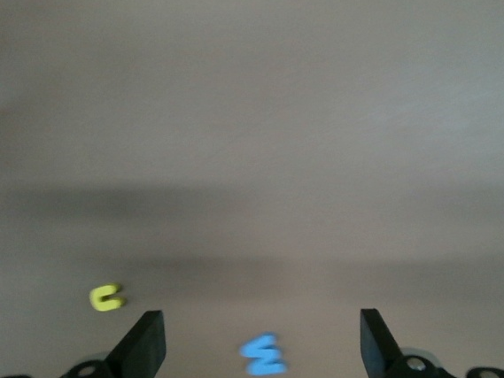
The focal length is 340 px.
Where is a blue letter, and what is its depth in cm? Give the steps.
Location: (264, 355)
Endpoints: (256, 337), (268, 374)
Size in the image = sqrt((268 - 256)^2 + (374 - 337)^2) = 39 px
Real size ≈ 3.7 cm
Distance from the camera = focal length * real size / size in the image = 340 * 3.7 / 39 = 32.3 cm
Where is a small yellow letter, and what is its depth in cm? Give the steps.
Location: (106, 298)
Endpoints: (103, 285), (111, 310)
Size in the image = sqrt((111 - 103)^2 + (310 - 285)^2) = 26 px
Real size ≈ 2.5 cm
Distance from the camera = focal length * real size / size in the image = 340 * 2.5 / 26 = 32.7 cm
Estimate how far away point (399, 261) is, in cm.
31.4
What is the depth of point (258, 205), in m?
0.314
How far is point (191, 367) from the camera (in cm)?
33.2
